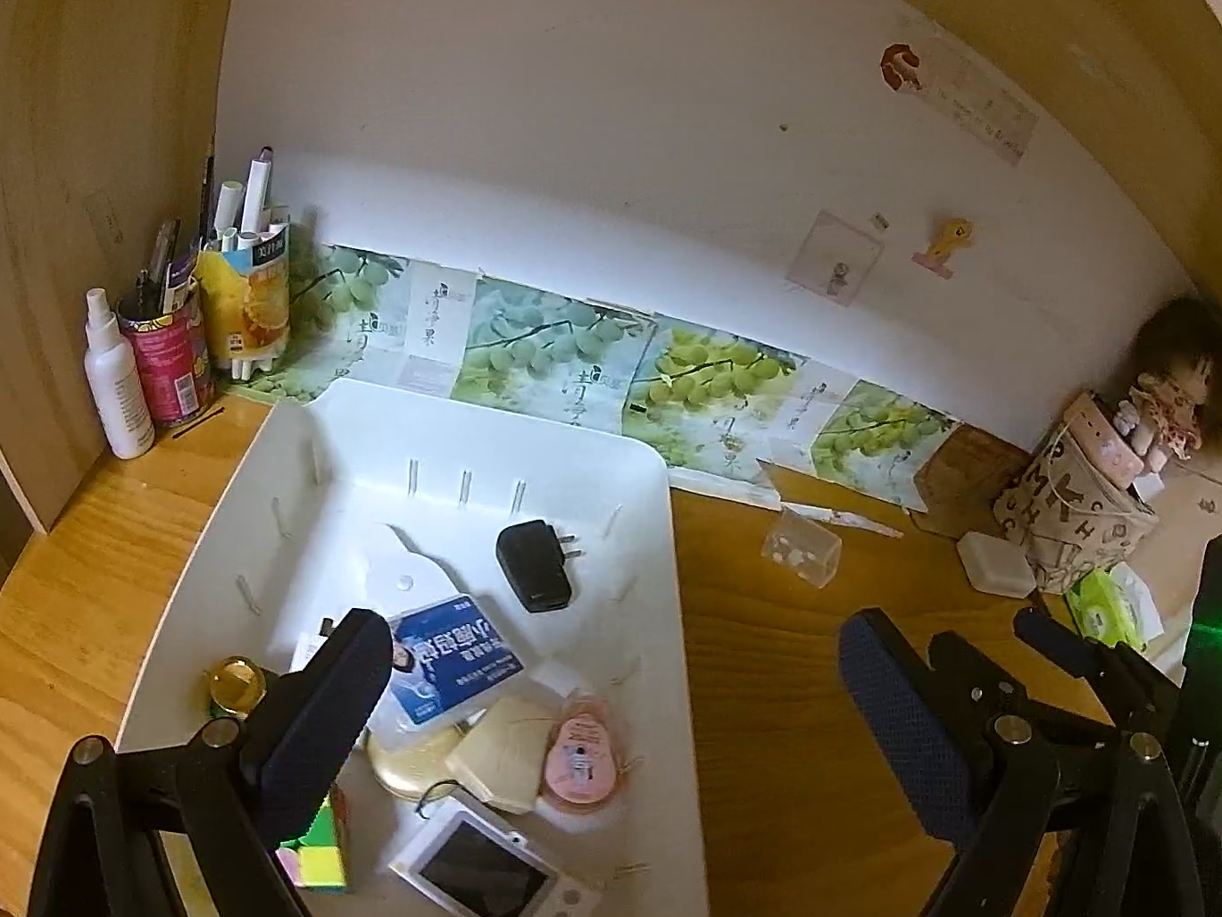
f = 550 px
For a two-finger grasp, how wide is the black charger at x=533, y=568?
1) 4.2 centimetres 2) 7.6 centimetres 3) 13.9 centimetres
1)
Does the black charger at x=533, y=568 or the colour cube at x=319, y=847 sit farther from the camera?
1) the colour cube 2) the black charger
2)
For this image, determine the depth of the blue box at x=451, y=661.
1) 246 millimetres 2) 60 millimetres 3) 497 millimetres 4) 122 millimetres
1)
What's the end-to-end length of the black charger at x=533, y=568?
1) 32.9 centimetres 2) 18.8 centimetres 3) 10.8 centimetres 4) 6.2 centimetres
4)
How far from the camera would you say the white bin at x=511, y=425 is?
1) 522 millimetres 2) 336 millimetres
2)
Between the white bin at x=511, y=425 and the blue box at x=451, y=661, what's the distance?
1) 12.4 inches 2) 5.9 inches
2)
